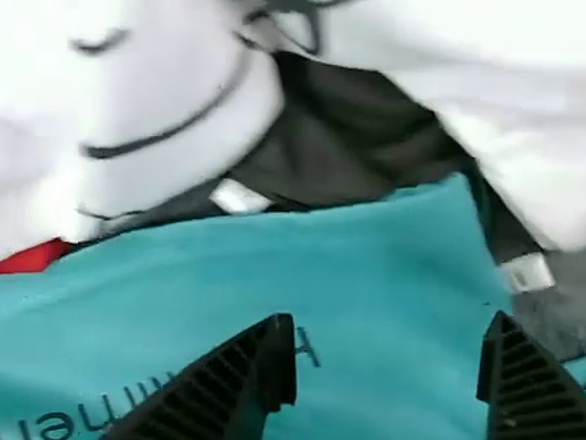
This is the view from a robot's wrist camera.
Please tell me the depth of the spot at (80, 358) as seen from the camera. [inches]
8.7 inches
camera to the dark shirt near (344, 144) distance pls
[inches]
6.9 inches
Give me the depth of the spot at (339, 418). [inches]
8.5 inches
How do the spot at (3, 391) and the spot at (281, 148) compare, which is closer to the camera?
the spot at (281, 148)
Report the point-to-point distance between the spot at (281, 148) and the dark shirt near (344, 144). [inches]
0.7 inches
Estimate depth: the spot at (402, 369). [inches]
8.4 inches
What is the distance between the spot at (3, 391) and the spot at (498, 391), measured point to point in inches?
7.6 inches
